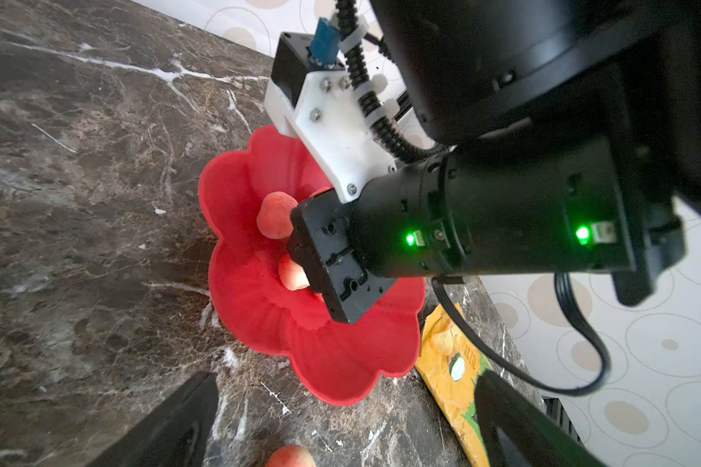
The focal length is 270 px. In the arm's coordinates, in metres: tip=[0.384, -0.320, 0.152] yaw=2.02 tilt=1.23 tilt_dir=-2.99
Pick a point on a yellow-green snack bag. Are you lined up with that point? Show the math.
Yellow-green snack bag: at (453, 369)
Where the gripper would land, going straight down: (217, 417)
Gap right in the picture ≈ 0.270 m
Gap up in the picture ≈ 0.060 m
Picture right, in the arm's axes = (cos(yaw), sin(yaw)) = (cos(2.02), sin(2.02)) = (-0.434, 0.901)
Picture up, in the arm's axes = (-sin(yaw), cos(yaw)) = (-0.901, -0.434)
Move = gap right × picture right + gap up × picture up = 0.270 × (-0.434, 0.901) + 0.060 × (-0.901, -0.434) = (-0.171, 0.217) m
Target = tip + move = (0.384, -0.320) + (-0.171, 0.217) = (0.213, -0.103) m
Length of the move = √((-0.171)² + 0.217²) = 0.276 m
Lined up (within 0.02 m)? 0.276 ≥ 0.02, so no
